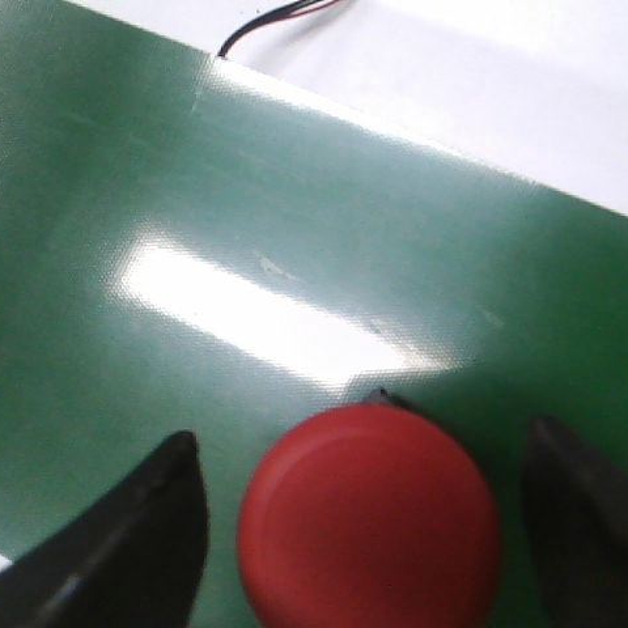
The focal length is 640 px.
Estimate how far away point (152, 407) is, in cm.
17.5
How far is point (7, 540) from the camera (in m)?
0.173
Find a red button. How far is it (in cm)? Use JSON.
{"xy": [369, 522], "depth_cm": 10.3}
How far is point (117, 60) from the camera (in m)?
0.194
